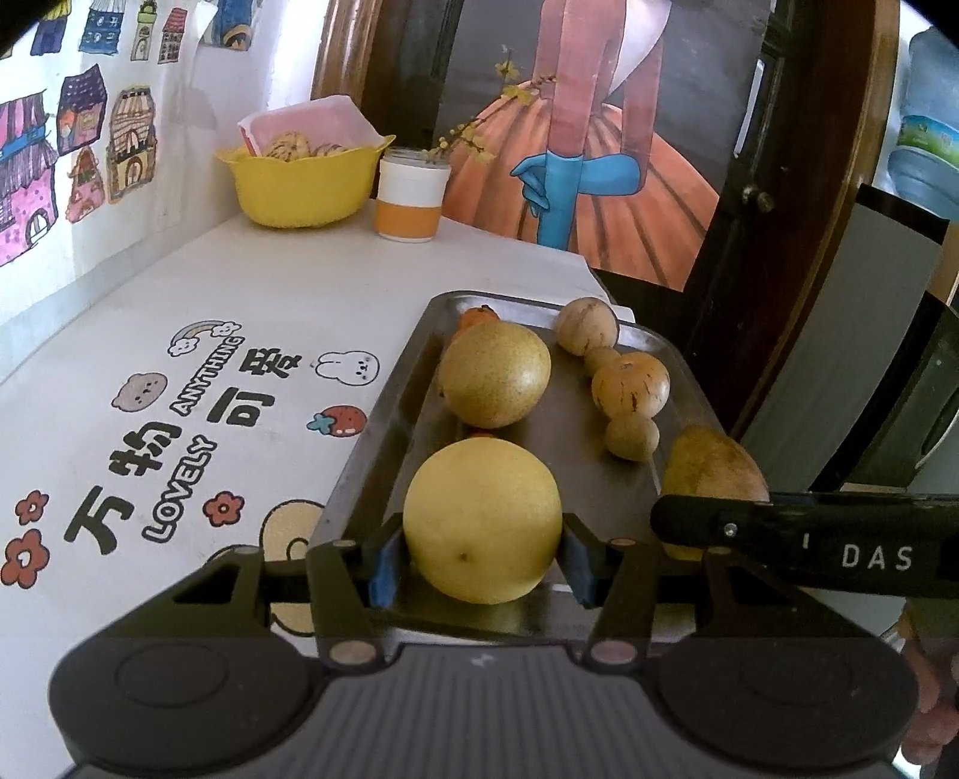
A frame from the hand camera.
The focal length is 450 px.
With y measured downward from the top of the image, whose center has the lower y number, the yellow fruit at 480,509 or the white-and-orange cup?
The white-and-orange cup
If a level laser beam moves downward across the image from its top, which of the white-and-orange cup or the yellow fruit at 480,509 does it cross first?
The white-and-orange cup
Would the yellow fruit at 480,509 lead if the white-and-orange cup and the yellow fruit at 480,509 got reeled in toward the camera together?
Yes
